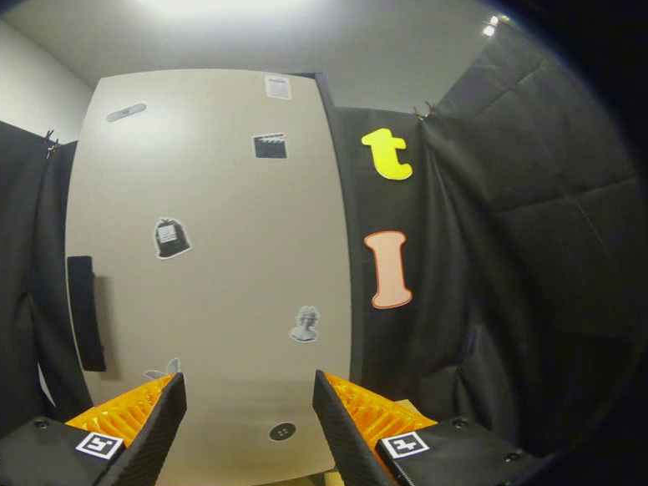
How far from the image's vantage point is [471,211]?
85.6 centimetres

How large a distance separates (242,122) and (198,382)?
39.0 cm

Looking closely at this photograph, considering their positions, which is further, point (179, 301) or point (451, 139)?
point (451, 139)

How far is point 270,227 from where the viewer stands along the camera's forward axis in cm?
31.8

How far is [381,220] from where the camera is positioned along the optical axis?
3.181 ft

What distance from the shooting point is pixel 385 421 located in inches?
3.58

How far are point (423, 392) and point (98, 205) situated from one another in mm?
1146

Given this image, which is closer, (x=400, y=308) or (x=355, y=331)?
(x=355, y=331)

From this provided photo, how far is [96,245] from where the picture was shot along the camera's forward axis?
0.714 ft

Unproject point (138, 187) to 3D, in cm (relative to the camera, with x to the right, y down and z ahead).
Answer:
(-21.1, -8.1, 25.1)

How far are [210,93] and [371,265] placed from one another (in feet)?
2.548

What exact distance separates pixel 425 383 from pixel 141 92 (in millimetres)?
1230

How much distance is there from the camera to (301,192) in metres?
0.344

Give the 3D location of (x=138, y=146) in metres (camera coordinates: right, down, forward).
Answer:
(-0.221, -0.148, 0.256)

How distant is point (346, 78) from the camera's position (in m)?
1.177

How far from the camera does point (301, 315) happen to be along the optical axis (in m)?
0.319

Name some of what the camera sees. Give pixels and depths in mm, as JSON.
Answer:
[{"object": "cabinet door", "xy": [215, 291], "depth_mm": 276}]

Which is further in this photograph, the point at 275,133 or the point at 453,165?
the point at 453,165
